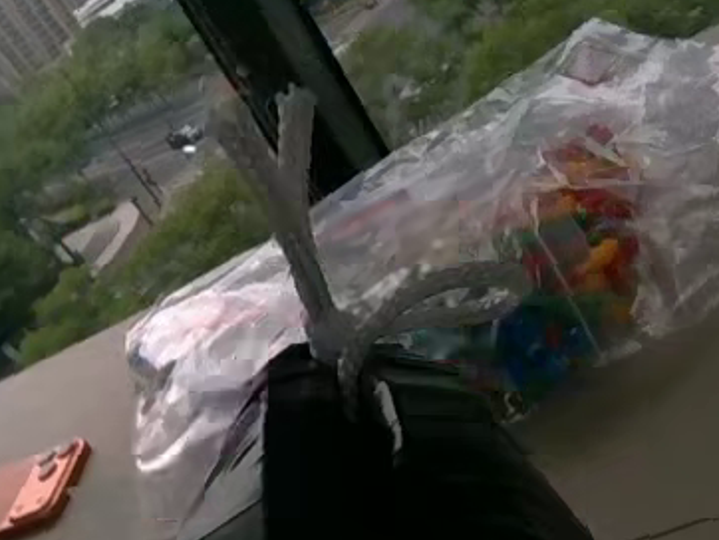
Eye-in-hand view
Operator: What depth does the camera see the spot at (320, 368) at?
Robot: ~8.6 cm.
Operator: Which has more distance from the camera: the spot at (521, 185) or the spot at (342, 336)?
Robot: The spot at (521, 185).
Operator: checking depth order, the spot at (265, 469) or the spot at (553, 296) nearer the camera?
Robot: The spot at (265, 469).
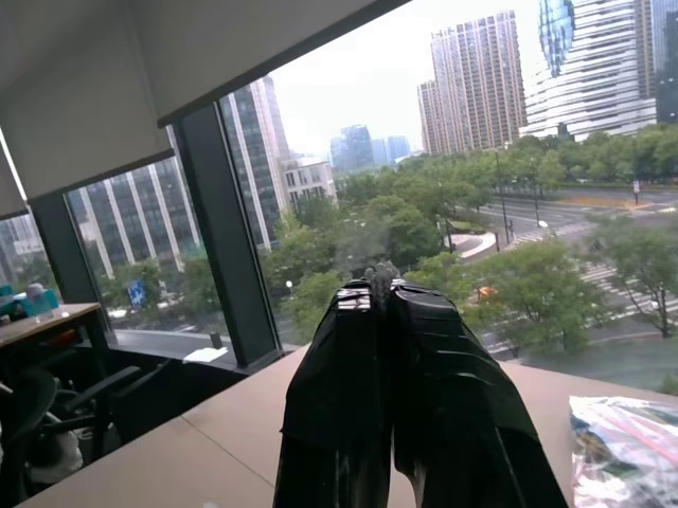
Operator: What depth does the camera see the spot at (501, 101) at?
Robot: ~76.9 cm.
Operator: Which has more distance from the camera: the spot at (255, 280) or the spot at (409, 469)?
Robot: The spot at (255, 280).
Operator: checking depth order, the spot at (378, 276) or the spot at (495, 167) nearer the camera?
Robot: The spot at (378, 276).
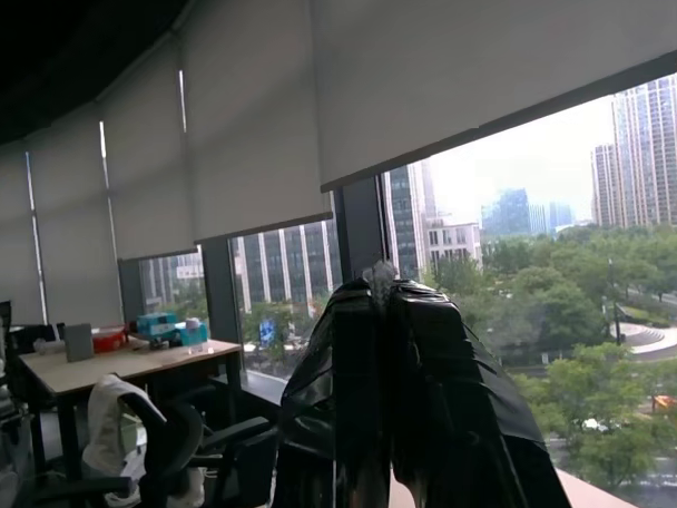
Operator: What depth does the camera see the spot at (321, 329) at?
Robot: ~7.6 cm.
Operator: Which has more distance from the camera: the spot at (580, 374) or the spot at (340, 236)?
Robot: The spot at (340, 236).
Operator: checking depth order, the spot at (131, 403) or the spot at (523, 289) nearer the camera?
Robot: The spot at (523, 289).
